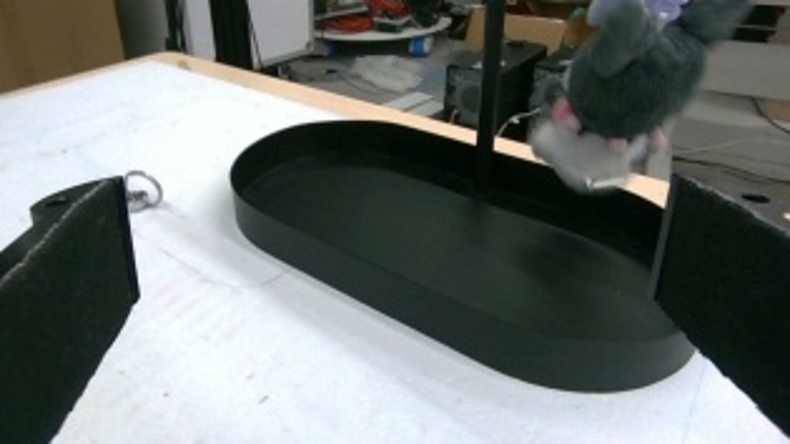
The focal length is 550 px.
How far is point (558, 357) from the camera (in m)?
0.232
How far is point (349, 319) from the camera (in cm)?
28.3
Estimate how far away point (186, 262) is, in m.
0.330
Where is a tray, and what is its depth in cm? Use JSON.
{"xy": [507, 267], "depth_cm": 31.6}
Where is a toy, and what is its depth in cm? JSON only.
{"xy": [638, 66], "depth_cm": 27.0}
